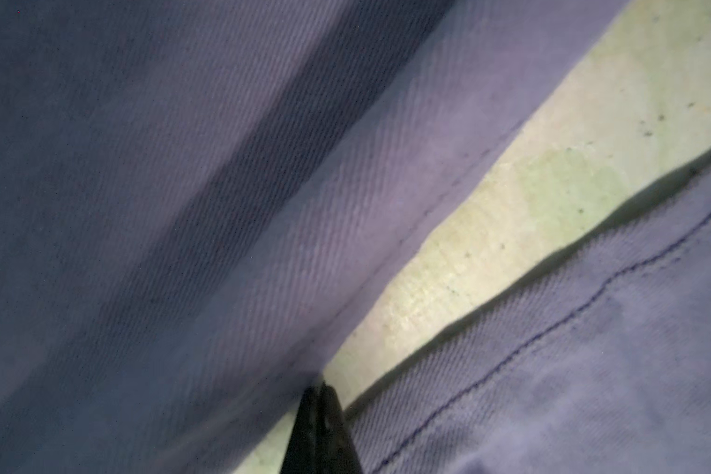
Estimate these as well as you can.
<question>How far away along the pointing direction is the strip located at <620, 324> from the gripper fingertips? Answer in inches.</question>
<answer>Around 0.4 inches to go.</answer>
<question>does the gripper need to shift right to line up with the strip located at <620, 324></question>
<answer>yes</answer>
